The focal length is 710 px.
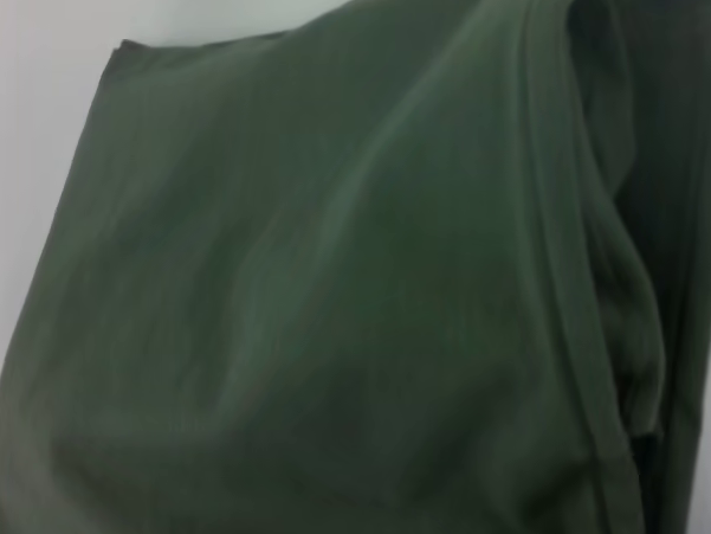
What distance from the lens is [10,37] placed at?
1.433ft

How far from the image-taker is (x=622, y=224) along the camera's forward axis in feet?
0.704

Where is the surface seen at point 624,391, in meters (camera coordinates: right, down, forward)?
(0.078, 0.036, 0.209)

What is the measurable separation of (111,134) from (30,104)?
0.080 meters

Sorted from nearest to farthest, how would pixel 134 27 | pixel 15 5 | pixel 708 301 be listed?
1. pixel 708 301
2. pixel 134 27
3. pixel 15 5

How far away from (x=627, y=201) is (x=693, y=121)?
29mm

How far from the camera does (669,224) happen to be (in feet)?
0.678

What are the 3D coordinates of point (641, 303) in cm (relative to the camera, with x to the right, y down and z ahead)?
(8.3, 1.1, 20.8)

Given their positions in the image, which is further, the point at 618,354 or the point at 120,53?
the point at 120,53

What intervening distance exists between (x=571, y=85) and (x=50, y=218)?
0.268 metres

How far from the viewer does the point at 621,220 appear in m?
0.215

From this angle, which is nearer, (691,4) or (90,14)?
(691,4)

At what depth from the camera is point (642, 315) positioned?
20.8 centimetres

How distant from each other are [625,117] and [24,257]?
11.82 inches

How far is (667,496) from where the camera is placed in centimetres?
19.9

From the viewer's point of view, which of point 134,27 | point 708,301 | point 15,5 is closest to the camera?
point 708,301

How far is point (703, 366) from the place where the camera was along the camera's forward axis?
0.196 meters

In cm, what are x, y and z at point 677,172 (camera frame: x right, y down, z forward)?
(9.3, -2.7, 20.8)

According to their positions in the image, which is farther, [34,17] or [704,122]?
[34,17]

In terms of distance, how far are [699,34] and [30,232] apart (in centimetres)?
32.1

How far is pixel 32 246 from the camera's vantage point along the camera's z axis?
0.374 meters

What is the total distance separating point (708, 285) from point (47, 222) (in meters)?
0.309

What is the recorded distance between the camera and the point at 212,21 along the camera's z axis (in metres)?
0.338
